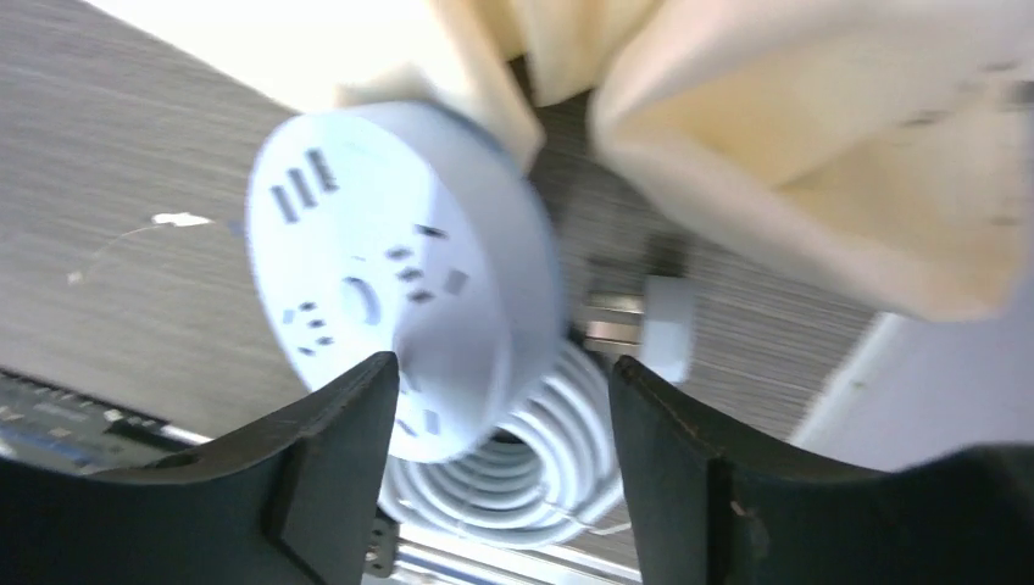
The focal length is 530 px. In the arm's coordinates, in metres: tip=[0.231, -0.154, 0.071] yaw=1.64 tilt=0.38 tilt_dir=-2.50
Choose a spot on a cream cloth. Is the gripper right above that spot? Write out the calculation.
Cream cloth: pixel (863, 183)
Going straight down, the gripper lands at: (499, 362)
Gap right in the image ≈ 0.100 m
Gap up in the image ≈ 0.040 m
Image right, in the arm's axes = (cos(yaw), sin(yaw)) = (cos(1.64), sin(1.64)) = (-0.069, 0.998)
Image up, in the arm's axes = (-sin(yaw), cos(yaw)) = (-0.998, -0.069)
Move = gap right × image right + gap up × image up = 0.100 × (-0.069, 0.998) + 0.040 × (-0.998, -0.069) = (-0.047, 0.097) m
Goal = tip + move = (0.231, -0.154) + (-0.047, 0.097) = (0.184, -0.057) m
Distance to move = √((-0.047)² + 0.097²) = 0.108 m
Lined up (within 0.02 m)? 0.108 ≥ 0.02, so no
